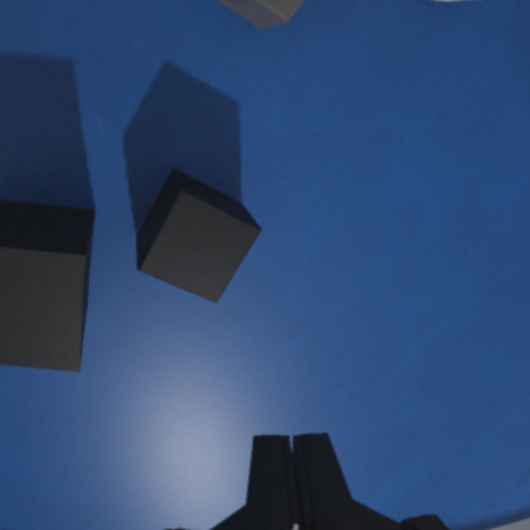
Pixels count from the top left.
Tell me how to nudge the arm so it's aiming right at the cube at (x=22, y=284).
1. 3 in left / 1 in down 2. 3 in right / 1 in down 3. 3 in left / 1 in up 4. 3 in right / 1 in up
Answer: 3
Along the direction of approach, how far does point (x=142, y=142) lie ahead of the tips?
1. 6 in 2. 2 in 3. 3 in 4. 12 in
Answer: 3
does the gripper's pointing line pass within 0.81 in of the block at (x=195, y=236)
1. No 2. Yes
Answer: 1
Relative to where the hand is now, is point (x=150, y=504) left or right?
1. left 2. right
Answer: 1
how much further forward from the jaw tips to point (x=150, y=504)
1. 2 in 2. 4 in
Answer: 2
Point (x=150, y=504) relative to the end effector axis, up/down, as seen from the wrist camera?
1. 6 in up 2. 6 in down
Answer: 2
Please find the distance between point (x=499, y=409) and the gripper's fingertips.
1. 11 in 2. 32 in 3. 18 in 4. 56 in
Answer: 1
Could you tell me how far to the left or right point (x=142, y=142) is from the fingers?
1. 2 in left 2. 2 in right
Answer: 1
